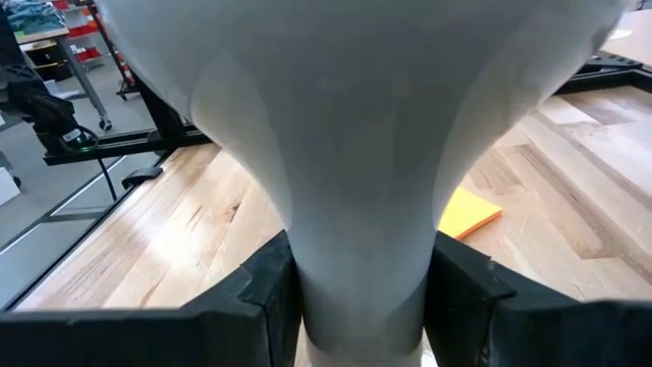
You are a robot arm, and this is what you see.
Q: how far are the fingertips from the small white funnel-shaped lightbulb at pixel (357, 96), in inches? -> 2.6
